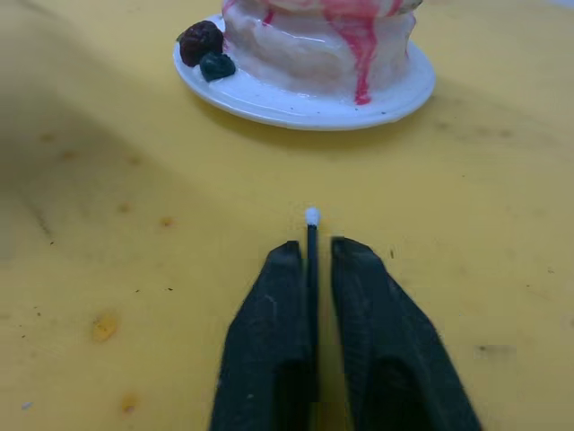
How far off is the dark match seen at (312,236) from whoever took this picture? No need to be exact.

Approximately 11 cm

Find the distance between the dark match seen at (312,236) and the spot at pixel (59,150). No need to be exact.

Approximately 10 cm

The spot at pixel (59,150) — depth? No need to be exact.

Approximately 13 cm

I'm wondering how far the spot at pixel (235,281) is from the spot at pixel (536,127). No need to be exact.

Approximately 15 cm

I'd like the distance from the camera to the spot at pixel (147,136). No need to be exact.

Approximately 14 cm

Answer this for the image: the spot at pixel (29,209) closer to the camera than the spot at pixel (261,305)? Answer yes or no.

No

